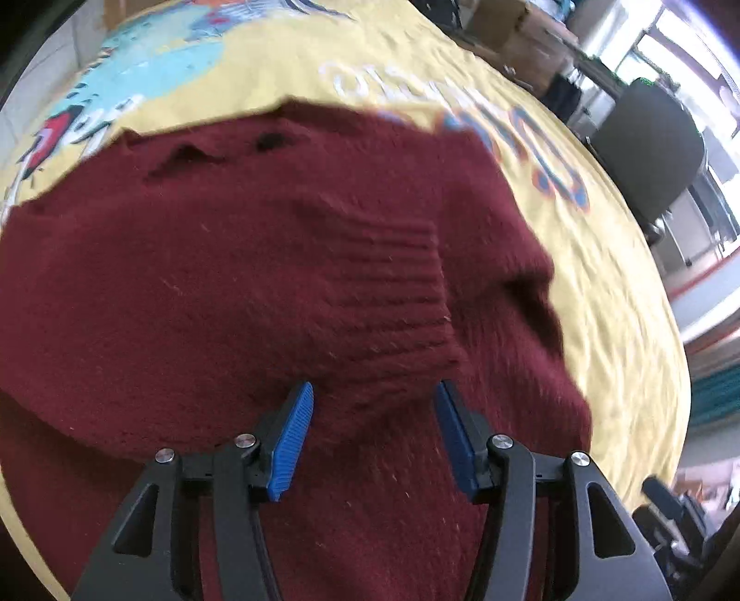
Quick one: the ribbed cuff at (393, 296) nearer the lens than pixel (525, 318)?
Yes
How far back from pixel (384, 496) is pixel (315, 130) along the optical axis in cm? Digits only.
6.9
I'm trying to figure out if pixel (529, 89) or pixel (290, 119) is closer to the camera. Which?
pixel (290, 119)
